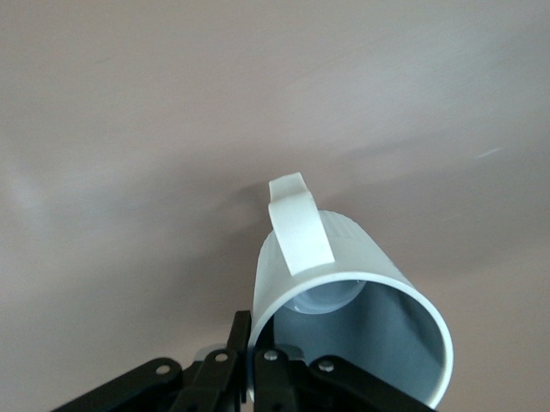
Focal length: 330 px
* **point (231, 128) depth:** 262 mm
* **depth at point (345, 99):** 252 mm
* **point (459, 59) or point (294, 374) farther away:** point (459, 59)
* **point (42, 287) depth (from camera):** 301 mm
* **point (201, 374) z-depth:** 105 mm
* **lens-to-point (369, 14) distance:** 239 mm
